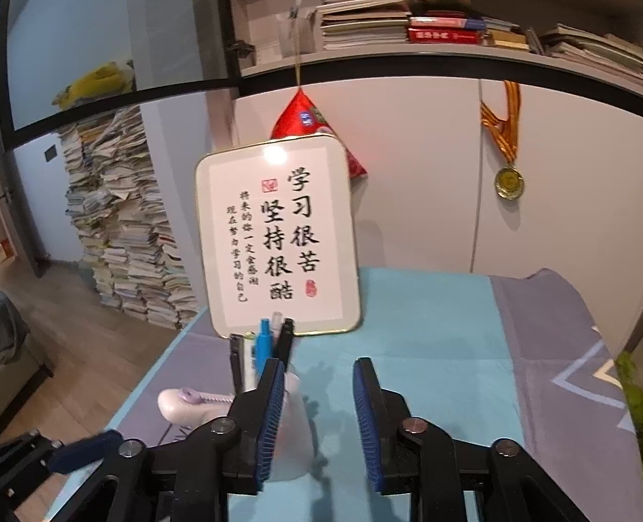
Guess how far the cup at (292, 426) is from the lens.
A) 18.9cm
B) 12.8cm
A) 18.9cm
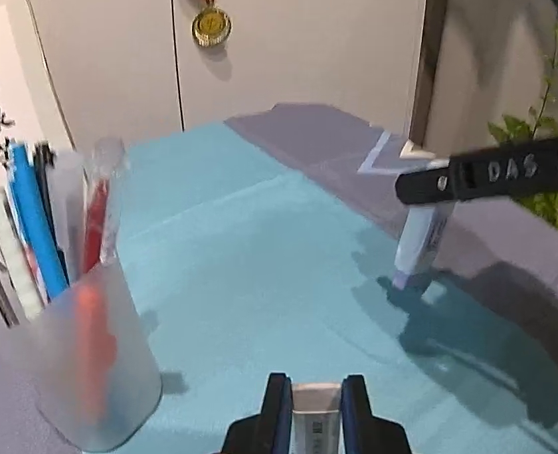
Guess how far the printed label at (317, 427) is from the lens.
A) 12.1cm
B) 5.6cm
A) 12.1cm
